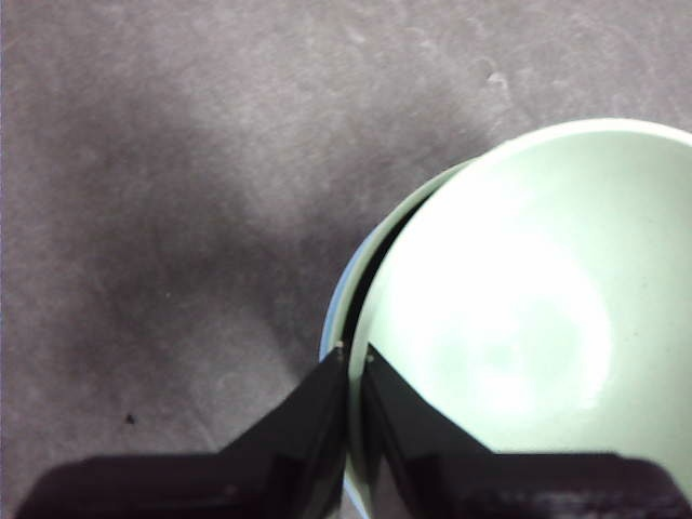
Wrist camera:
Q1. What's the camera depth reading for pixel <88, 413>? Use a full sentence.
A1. Pixel <88, 413> appears at a camera distance of 18.4 centimetres.

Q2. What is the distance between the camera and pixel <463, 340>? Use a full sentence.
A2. The range from the camera to pixel <463, 340> is 16.3 centimetres.

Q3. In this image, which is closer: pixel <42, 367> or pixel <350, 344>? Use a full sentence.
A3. Pixel <42, 367> and pixel <350, 344> differ in depth, and the closer of them is pixel <350, 344>.

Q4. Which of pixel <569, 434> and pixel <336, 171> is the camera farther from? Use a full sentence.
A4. Seen from the camera, of pixel <569, 434> and pixel <336, 171> the further one is pixel <336, 171>.

